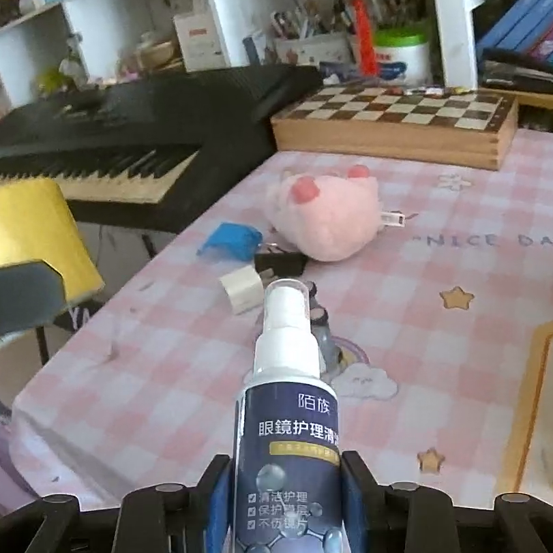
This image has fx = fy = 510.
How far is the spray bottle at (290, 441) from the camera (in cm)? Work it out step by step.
Real span ≈ 2.6 cm
Endpoints: (235, 441), (337, 441)
Apparent span = 337 - 235 = 102 px
Distance = focal length * real span / apparent span = 510 * 2.6 / 102 = 13.0 cm
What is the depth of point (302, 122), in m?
0.58
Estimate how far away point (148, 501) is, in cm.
8.5
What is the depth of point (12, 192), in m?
0.13
